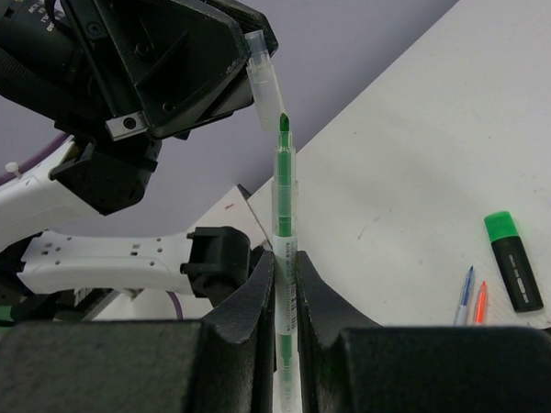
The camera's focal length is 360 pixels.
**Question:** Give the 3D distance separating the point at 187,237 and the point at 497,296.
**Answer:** ~13.4 inches

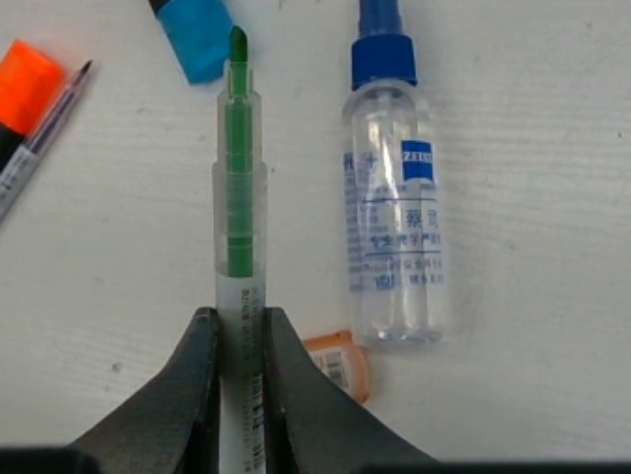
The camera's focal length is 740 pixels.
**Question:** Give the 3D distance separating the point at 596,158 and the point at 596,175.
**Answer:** ~0.2 inches

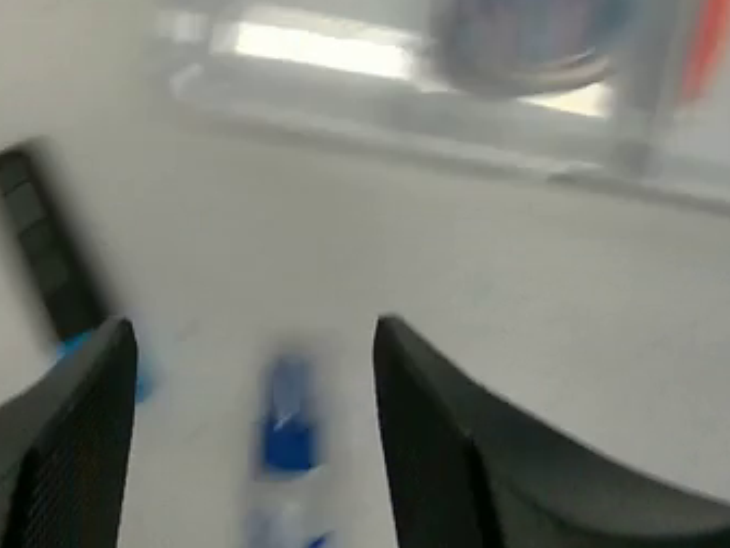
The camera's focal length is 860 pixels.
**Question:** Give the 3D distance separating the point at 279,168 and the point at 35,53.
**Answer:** ~3.9 inches

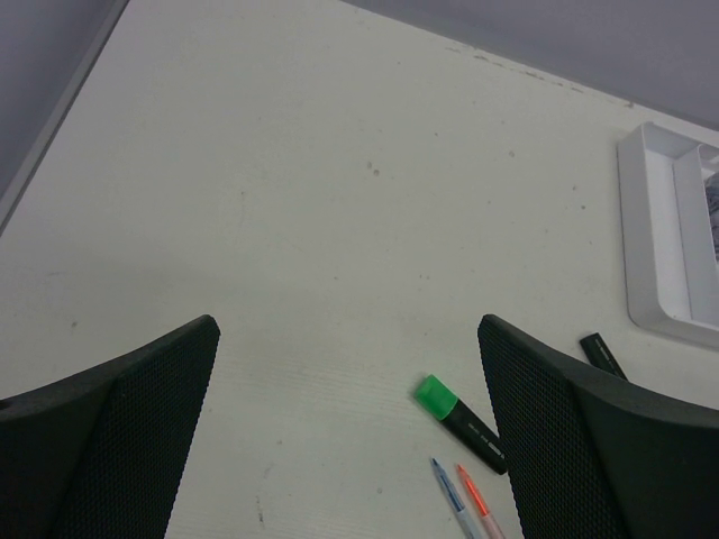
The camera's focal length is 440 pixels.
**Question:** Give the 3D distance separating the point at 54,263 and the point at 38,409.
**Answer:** ~14.3 inches

